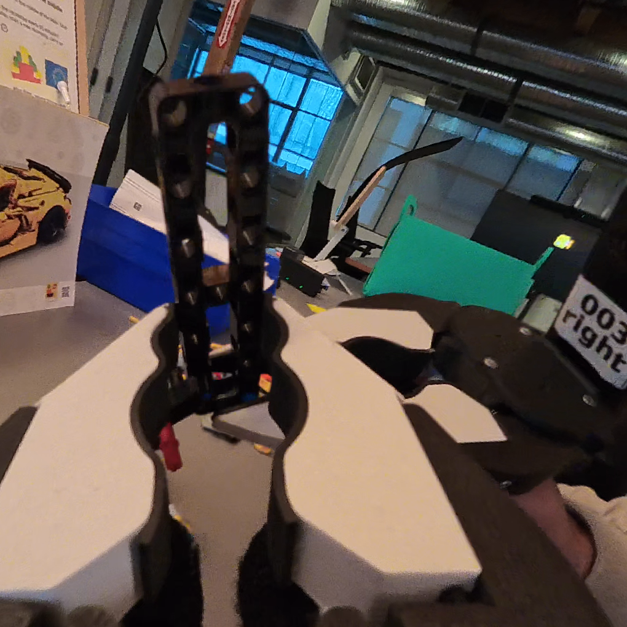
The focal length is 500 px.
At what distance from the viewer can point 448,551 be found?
2.75 inches

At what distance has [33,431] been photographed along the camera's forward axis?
0.08m

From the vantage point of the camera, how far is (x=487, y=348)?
8.65 inches

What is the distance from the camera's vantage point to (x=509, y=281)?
144.7 cm

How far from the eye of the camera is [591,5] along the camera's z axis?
4.67 m

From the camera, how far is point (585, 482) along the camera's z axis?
112.1cm

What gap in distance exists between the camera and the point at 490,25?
5091 mm

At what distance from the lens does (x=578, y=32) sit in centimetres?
494.3
